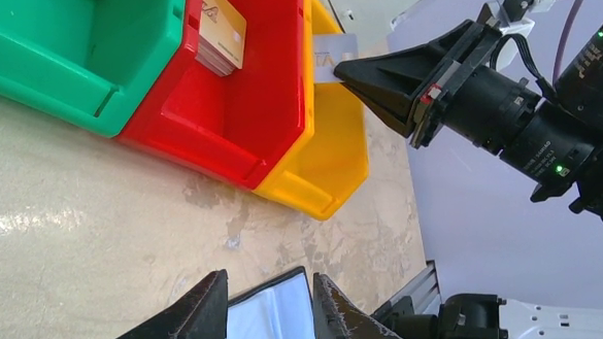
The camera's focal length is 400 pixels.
Q: To get my fingers lined up with the white VIP credit card at column 333, row 48, which way and how far do I move sideways (cm)? Format: JSON Count right as positive.
A: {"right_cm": 4.7}
Q: If the gripper moves 40 centimeters in the direction it points, is it still short of the white VIP credit card at column 333, row 48, or not? Format: JSON
A: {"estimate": false}
